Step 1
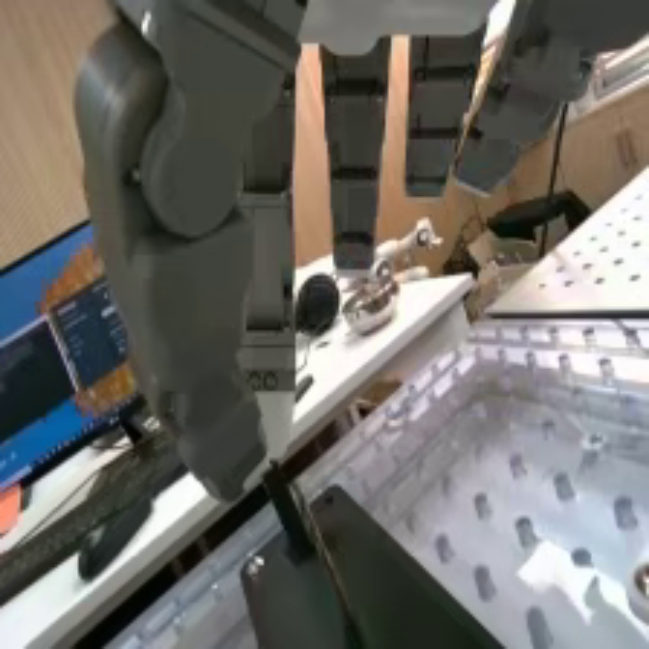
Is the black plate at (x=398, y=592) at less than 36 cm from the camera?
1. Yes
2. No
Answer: 1
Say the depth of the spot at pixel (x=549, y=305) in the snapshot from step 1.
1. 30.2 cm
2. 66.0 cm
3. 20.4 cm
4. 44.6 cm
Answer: 1
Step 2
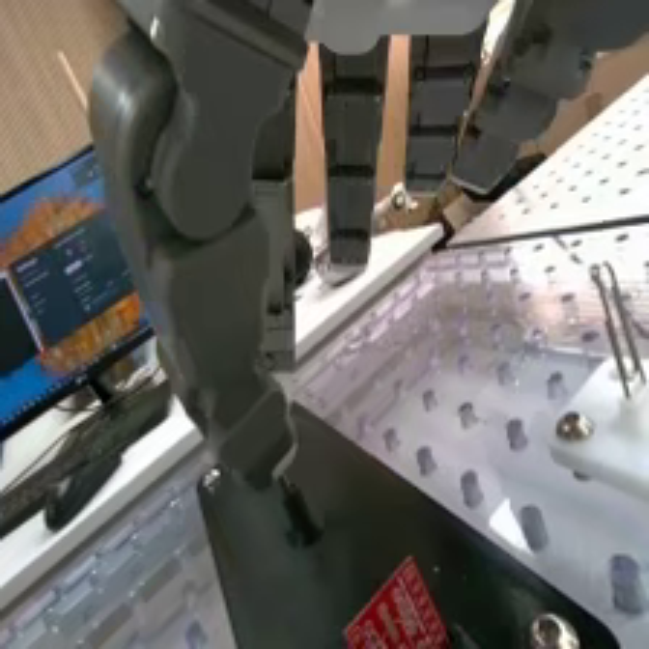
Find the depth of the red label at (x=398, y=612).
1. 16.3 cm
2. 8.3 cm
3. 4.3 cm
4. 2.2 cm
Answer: 2
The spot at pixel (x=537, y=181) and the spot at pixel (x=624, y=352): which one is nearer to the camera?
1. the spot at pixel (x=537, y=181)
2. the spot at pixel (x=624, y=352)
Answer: 2
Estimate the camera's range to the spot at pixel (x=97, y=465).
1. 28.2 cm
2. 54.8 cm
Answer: 2
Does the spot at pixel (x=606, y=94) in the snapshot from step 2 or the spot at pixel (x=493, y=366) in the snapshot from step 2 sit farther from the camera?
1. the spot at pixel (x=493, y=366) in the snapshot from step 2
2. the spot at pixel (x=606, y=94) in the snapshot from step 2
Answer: 2
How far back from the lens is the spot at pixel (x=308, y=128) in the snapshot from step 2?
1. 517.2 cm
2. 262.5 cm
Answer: 2
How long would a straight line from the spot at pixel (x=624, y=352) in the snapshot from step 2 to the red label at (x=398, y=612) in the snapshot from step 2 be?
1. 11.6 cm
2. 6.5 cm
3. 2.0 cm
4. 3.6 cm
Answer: 1
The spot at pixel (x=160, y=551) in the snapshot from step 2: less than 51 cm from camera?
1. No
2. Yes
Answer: 2
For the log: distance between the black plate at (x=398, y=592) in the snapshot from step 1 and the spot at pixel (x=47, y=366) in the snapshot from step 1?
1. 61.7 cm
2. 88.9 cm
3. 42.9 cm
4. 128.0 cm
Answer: 2
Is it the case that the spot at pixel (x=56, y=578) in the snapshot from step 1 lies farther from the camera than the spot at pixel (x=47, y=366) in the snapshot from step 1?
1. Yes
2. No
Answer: 2
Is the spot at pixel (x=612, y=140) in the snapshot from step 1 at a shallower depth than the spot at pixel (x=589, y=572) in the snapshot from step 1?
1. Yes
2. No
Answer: 2
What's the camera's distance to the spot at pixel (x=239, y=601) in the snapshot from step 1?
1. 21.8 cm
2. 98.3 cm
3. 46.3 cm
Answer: 1
